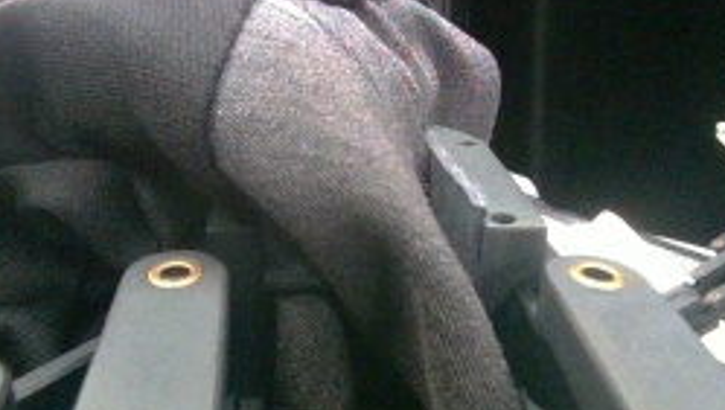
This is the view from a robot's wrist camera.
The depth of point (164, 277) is 0.08 m.
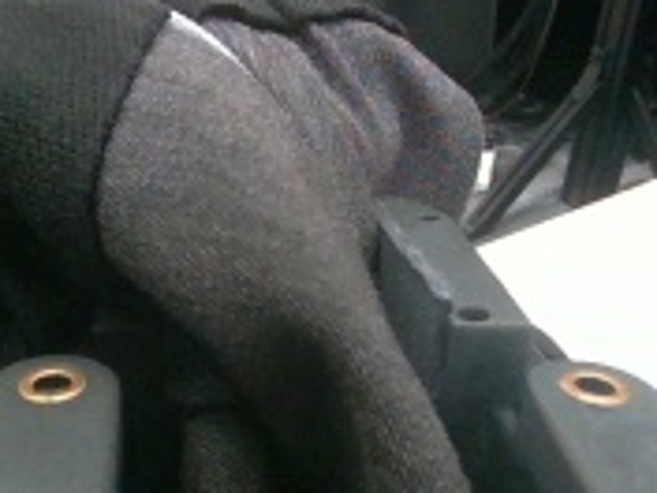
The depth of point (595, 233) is 0.62 m.
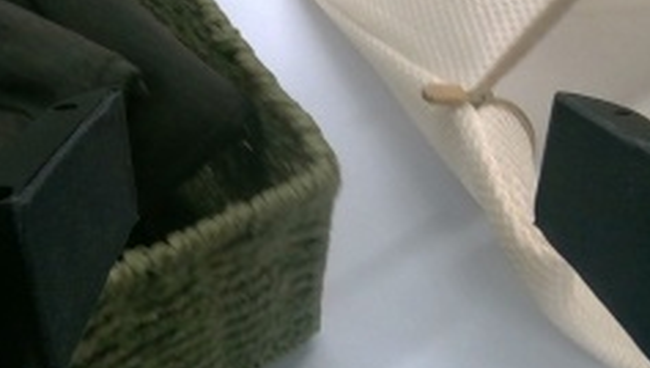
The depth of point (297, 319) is 0.22 m.
